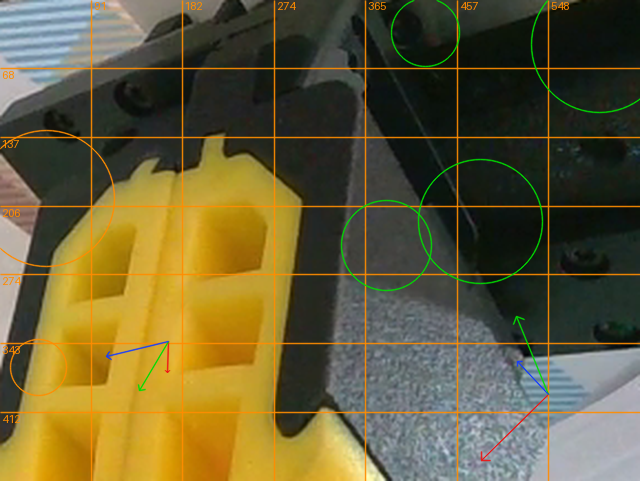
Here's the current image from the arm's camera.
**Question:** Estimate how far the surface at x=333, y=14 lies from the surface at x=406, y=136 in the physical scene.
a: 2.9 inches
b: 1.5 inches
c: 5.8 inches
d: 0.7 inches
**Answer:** d

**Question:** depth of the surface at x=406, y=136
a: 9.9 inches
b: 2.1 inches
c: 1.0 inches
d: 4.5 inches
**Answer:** d

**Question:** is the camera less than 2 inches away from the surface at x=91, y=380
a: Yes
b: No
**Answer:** b

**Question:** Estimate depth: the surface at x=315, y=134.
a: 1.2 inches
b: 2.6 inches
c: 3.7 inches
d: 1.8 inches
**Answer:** c

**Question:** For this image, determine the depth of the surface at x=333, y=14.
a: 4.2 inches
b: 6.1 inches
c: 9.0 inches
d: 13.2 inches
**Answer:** a

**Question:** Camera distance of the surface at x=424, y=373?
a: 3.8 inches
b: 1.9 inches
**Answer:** a

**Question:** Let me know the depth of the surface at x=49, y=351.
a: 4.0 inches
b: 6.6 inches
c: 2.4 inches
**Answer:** a

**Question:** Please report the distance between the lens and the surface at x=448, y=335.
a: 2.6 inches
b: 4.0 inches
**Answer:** b

